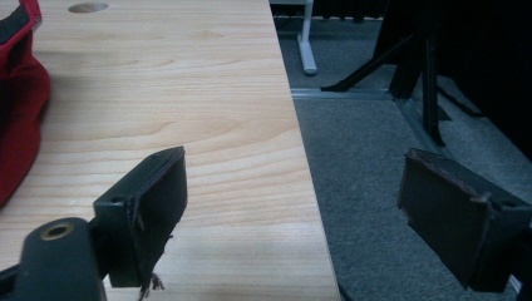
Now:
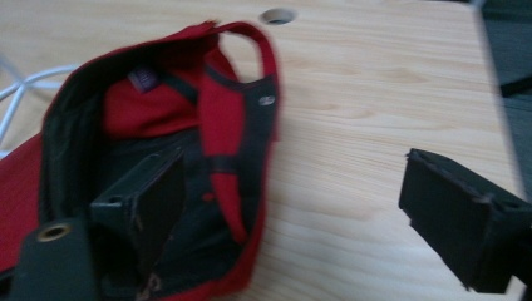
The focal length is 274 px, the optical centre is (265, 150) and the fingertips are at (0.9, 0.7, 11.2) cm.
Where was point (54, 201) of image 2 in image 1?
out of view
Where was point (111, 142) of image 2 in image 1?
out of view
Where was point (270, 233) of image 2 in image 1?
[41, 167]
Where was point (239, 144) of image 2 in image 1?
out of view
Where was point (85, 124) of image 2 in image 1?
out of view
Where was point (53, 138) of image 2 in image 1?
out of view
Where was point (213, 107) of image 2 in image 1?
out of view
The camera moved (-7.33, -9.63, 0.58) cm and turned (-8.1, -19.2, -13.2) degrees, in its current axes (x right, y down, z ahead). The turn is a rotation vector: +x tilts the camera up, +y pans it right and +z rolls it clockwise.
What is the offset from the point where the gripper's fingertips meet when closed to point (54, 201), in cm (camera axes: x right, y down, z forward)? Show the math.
In image 1: out of view, so can't triangulate
Estimated depth ≈ 18.4 cm
Right of the camera ≈ -14.4 cm
Down from the camera ≈ 3.5 cm
Offset = (right, down, depth) - fingertips = (-14.4, 3.5, 18.4) - (0.9, 0.7, 11.2) = (-15.3, 2.8, 7.2) cm
Would closing now pinch that exact spot? no
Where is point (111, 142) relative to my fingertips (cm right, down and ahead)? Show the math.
In image 1: out of view, so can't triangulate
Estimated depth ≈ 23.2 cm
Right of the camera ≈ -13.2 cm
Down from the camera ≈ -0.7 cm
Offset = (right, down, depth) - fingertips = (-13.2, -0.7, 23.2) - (0.9, 0.7, 11.2) = (-14.1, -1.4, 12.0) cm
Would closing now pinch that exact spot? no
